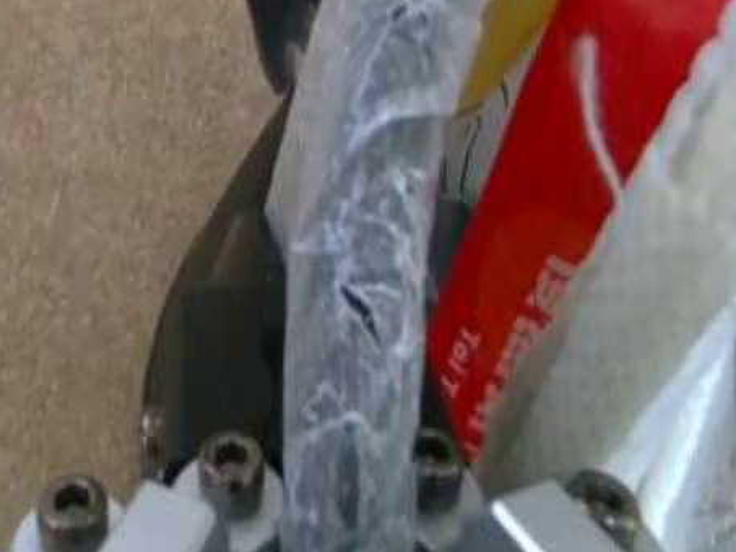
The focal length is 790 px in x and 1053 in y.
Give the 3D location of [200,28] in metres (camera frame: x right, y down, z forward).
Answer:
(-0.098, -0.109, 0.450)

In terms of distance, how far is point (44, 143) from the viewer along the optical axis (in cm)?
39.1

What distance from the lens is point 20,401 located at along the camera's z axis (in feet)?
1.150

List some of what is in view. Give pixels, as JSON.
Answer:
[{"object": "bag", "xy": [369, 219]}]

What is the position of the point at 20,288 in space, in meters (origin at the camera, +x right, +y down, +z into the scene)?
(-0.171, 0.005, 0.364)

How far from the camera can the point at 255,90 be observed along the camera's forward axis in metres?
0.450

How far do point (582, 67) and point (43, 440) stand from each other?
0.924ft

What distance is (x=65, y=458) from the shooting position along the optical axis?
35.2 cm

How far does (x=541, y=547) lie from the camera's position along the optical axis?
0.087 metres

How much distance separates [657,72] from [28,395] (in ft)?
0.970

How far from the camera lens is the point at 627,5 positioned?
162mm

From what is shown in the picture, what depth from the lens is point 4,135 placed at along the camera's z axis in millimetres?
383

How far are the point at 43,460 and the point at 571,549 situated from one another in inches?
12.38

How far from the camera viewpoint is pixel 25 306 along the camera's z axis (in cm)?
36.4
